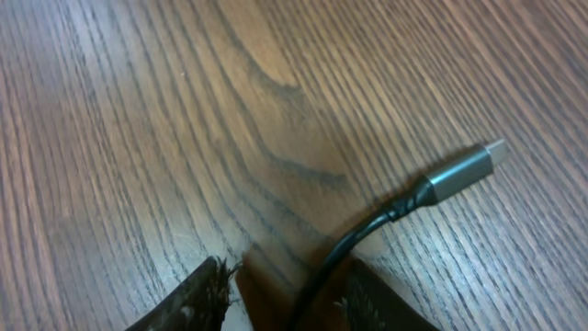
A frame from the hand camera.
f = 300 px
Query: What's the camera depth reading for the point at x=14, y=222? A rough figure will do.
Result: around 5 inches
Query: camera to the point at x=285, y=69 distance pls
A rough figure will do.
Result: around 5 inches
Query: which of the point at x=151, y=119 and the point at x=502, y=46 does the camera see from farther away
Result: the point at x=151, y=119
Query: Give me the range from the camera to the point at x=202, y=25. A rough figure will do.
Result: around 5 inches
Query: How far away does the point at x=511, y=180 sit from the point where this was shot? A rough figure will do.
Result: around 4 inches
Query: Does the point at x=425, y=280 sit beyond the 6 inches mark from the camera? (yes/no)
Result: no
Query: Based on this photo, what's the distance between the point at x=502, y=46 and the point at x=151, y=119? A rough figure will do.
Result: around 5 inches
